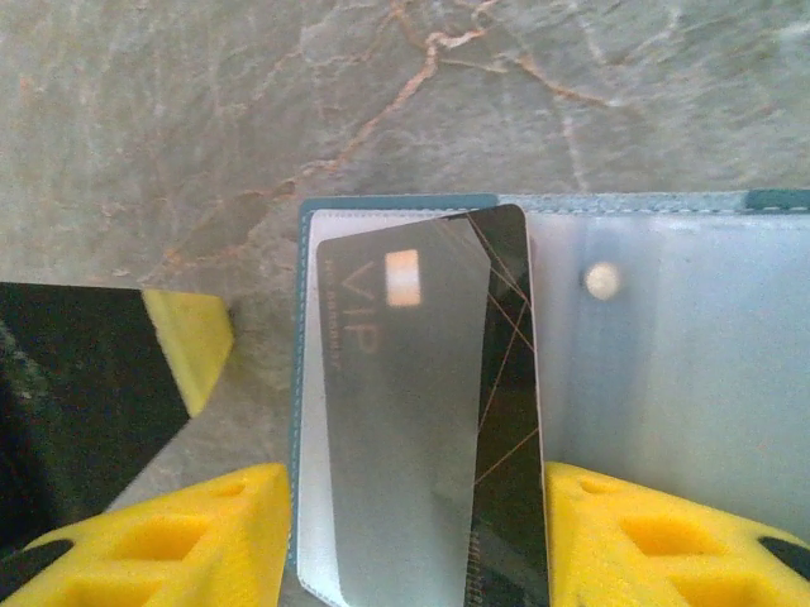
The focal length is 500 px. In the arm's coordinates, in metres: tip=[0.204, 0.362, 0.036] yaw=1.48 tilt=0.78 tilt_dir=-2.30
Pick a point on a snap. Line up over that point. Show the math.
Snap: at (604, 280)
Spot straight below the gripper: (444, 468)
Error right in the picture ~ 0.029 m
Error up in the picture ~ 0.039 m
Picture right, in the arm's axes = (cos(yaw), sin(yaw)) = (cos(1.48), sin(1.48)) = (0.091, 0.996)
Picture up, in the arm's axes = (-sin(yaw), cos(yaw)) = (-0.996, 0.091)
Move = error right * picture right + error up * picture up = 0.029 * (0.091, 0.996) + 0.039 * (-0.996, 0.091) = (-0.036, 0.032) m
Goal = tip + move = (0.204, 0.362) + (-0.036, 0.032) = (0.168, 0.394) m
Length of the move = sqrt((-0.036)**2 + 0.032**2) = 0.048 m
Lined up to begin with (within 0.02 m)? 0.048 >= 0.02, so no
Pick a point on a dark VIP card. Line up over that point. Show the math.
Dark VIP card: at (418, 405)
Spot straight below the gripper: (444, 468)
Error right in the picture ~ -0.007 m
Error up in the picture ~ 0.012 m
Picture right, in the arm's axes = (cos(yaw), sin(yaw)) = (cos(1.48), sin(1.48)) = (0.091, 0.996)
Picture up, in the arm's axes = (-sin(yaw), cos(yaw)) = (-0.996, 0.091)
Move = error right * picture right + error up * picture up = -0.007 * (0.091, 0.996) + 0.012 * (-0.996, 0.091) = (-0.013, -0.006) m
Goal = tip + move = (0.204, 0.362) + (-0.013, -0.006) = (0.191, 0.356) m
Length of the move = sqrt((-0.013)**2 + (-0.006)**2) = 0.014 m
Lined up to begin with (within 0.02 m)? 0.014 < 0.02, so yes
